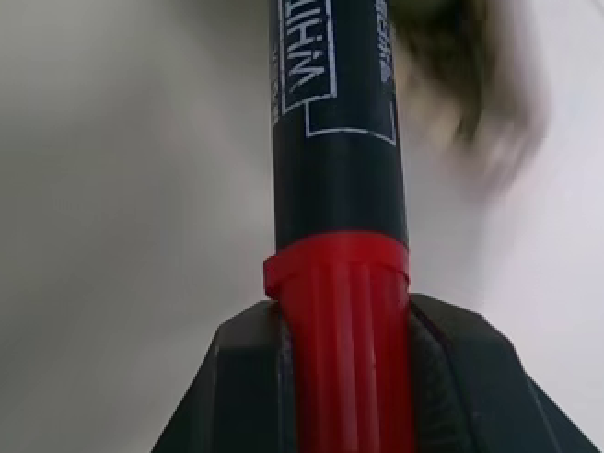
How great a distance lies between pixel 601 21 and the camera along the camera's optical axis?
0.333m

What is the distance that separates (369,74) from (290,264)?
0.031m

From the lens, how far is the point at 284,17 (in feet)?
0.362

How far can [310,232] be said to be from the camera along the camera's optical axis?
0.308ft

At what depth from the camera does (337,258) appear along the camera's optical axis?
0.091 meters

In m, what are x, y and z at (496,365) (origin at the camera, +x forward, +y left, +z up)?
(0.075, -0.020, -0.014)

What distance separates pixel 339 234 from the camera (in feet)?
0.305

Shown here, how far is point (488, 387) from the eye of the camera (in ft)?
0.234

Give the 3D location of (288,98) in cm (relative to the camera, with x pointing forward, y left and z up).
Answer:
(10.4, 0.2, 1.8)

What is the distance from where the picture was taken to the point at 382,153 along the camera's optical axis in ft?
0.336

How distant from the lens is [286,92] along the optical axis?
0.105m

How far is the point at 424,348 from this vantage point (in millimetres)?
83

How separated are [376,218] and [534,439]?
38 mm

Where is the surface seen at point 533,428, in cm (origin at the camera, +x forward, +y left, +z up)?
(6.7, -2.1, -1.9)

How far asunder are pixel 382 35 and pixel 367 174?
0.025 meters
